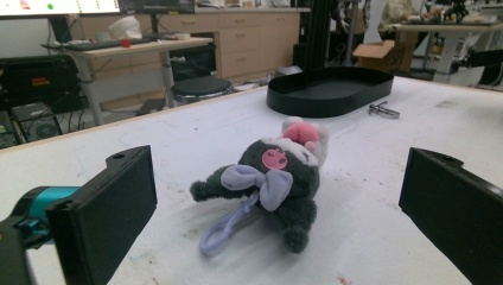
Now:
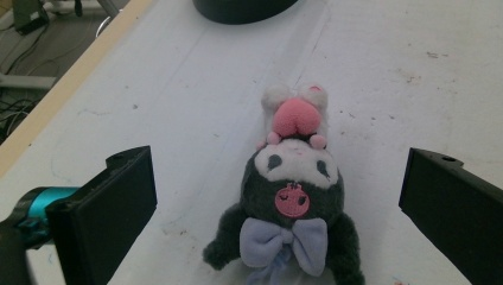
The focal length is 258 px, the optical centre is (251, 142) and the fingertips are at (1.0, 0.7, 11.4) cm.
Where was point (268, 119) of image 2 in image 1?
[282, 131]
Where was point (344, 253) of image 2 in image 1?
[299, 212]
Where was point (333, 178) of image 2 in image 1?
[312, 163]
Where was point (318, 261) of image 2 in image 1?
[275, 195]
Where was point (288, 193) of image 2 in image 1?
[274, 153]
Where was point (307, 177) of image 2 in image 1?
[292, 150]
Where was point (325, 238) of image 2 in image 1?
[288, 185]
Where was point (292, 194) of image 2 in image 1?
[277, 155]
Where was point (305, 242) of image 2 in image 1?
[271, 181]
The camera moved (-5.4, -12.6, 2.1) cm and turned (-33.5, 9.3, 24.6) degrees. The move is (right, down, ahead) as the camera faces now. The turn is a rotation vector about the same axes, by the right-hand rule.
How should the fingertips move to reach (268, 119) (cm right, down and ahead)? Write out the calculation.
In image 1: (282, 131)
Lens distortion: small
Without the rotation = (282, 131) rotated by (33.5, -9.3, -24.6) degrees = (195, -45)
Disparity in y = -45 − 119 = -164 px
Pixels from centre = -45 − 142 = -187 px
Depth = (focal length × move down − pixels from centre × move ahead) / disparity = (258 × (-12.6) − (-187) × 2.1) / (-164) = (-3250.8 − (-392.7)) / (-164) = -2858.1 / (-164) = 17.4 cm
Right of the camera = (x − centre x) × depth / focal length = (268 − 251) × 17.4 / 258 = 1.1 cm
Down from the camera = (y − centre y) × depth / focal length = (119 − 142) × 17.4 / 258 = -1.6 cm
From the fingertips = (right, down, depth) − fingertips = (1.1, -1.6, 17.4) − (1.0, 0.7, 11.4) = (0.1, -2.3, 6.0) cm
Between the fingers? no
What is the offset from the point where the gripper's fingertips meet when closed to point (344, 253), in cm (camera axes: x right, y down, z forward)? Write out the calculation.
In image 1: (299, 212)
Lens distortion: small
Without the rotation = (299, 212) rotated by (33.5, -9.3, -24.6) degrees = (249, 43)
Disparity in y = 43 − 253 = -210 px
Pixels from centre = 43 − 142 = -99 px
Depth = (focal length × move down − pixels from centre × move ahead) / disparity = (258 × (-12.6) − (-99) × 2.1) / (-210) = (-3250.8 − (-207.9)) / (-210) = -3042.9 / (-210) = 14.5 cm
Right of the camera = (x − centre x) × depth / focal length = (344 − 251) × 14.5 / 258 = 5.2 cm
Down from the camera = (y − centre y) × depth / focal length = (253 − 142) × 14.5 / 258 = 6.2 cm
From the fingertips = (right, down, depth) − fingertips = (5.2, 6.2, 14.5) − (1.0, 0.7, 11.4) = (4.2, 5.5, 3.1) cm
Between the fingers? no
